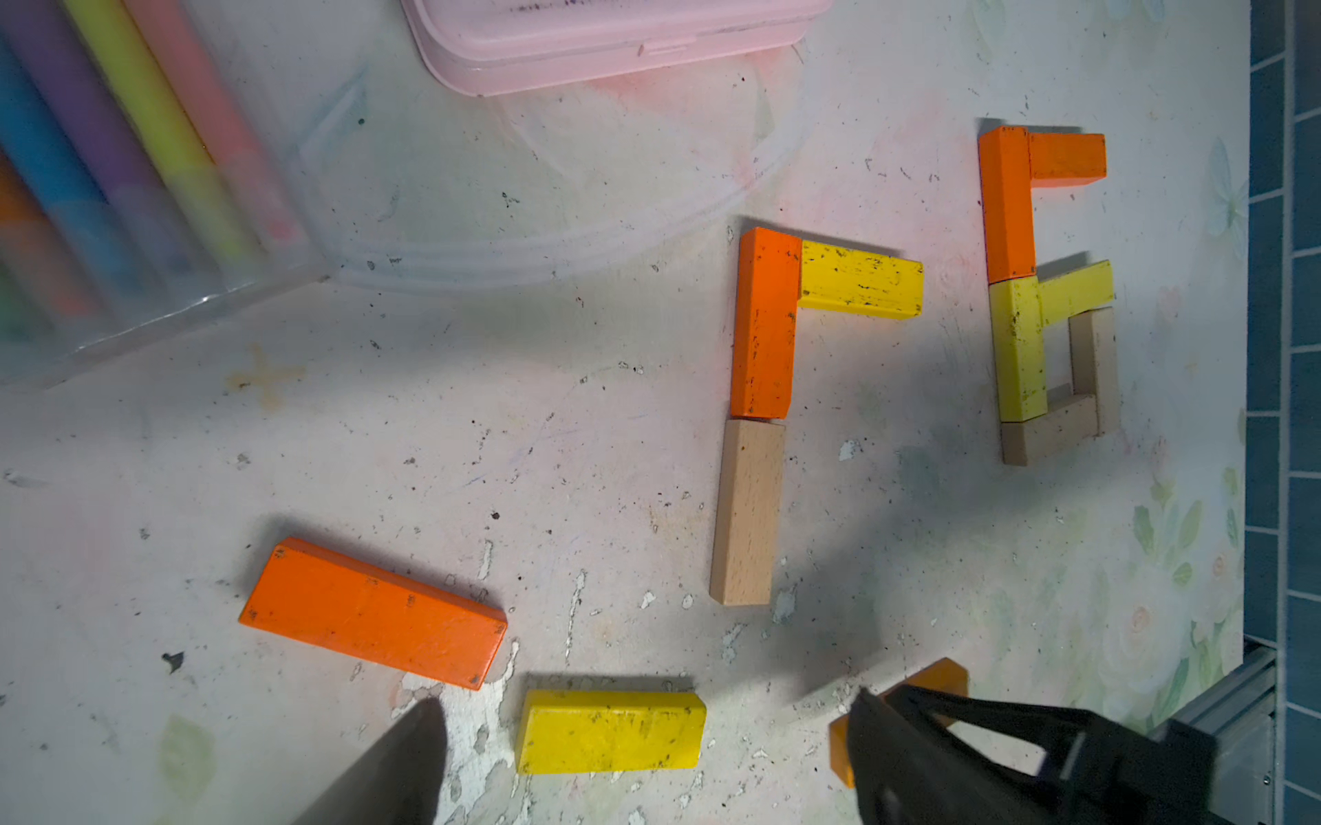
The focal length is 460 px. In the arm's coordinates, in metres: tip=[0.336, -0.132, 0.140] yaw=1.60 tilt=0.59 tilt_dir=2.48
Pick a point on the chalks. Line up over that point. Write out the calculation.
Chalks: pixel (108, 179)
Where the gripper would land: (539, 550)
Offset right in the image ≈ -0.132 m
Offset up in the image ≈ 0.126 m
Image right, in the arm's axes = (cos(yaw), sin(yaw)) = (cos(1.60), sin(1.60)) = (-0.029, 1.000)
Image up, in the arm's axes = (-sin(yaw), cos(yaw)) = (-1.000, -0.029)
Move = offset right × image right + offset up × image up = -0.132 × (-0.029, 1.000) + 0.126 × (-1.000, -0.029) = (-0.122, -0.136) m
Goal = tip + move = (0.336, -0.132) + (-0.122, -0.136) = (0.214, -0.268) m
Distance to move = √((-0.122)² + (-0.136)²) = 0.183 m
Lined up before the move (within 0.02 m)? 0.183 ≥ 0.02, so no
